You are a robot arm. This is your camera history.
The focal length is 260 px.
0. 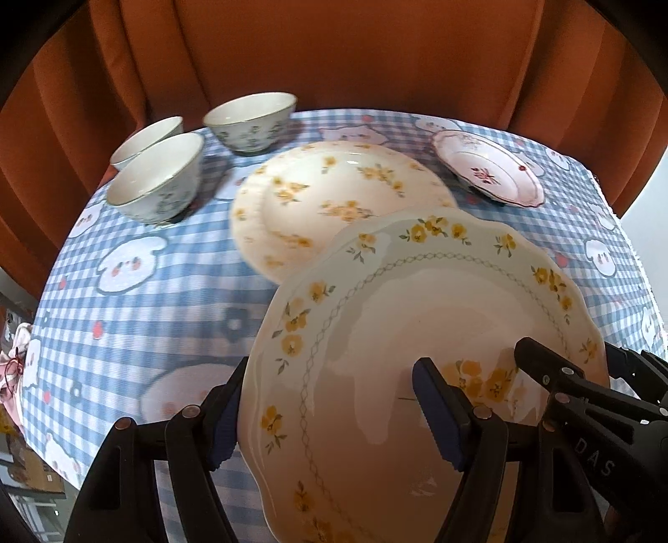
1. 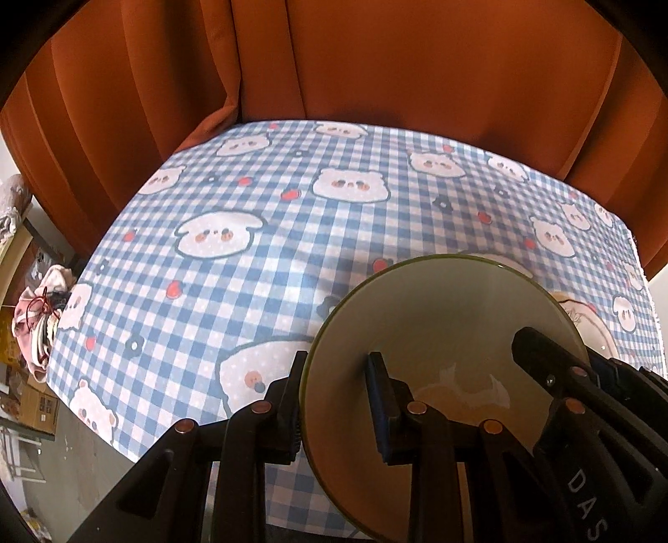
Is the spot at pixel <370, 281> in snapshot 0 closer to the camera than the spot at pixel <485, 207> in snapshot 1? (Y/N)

Y

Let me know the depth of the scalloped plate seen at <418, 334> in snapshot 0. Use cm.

13.1 centimetres

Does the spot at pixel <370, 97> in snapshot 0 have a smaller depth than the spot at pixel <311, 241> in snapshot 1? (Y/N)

N

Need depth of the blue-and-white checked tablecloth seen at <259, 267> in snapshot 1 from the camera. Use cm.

25.2 centimetres

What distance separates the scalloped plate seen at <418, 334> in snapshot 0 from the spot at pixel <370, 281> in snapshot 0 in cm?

3.8 centimetres

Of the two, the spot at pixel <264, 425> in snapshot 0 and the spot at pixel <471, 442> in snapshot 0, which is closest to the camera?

the spot at pixel <471, 442> in snapshot 0

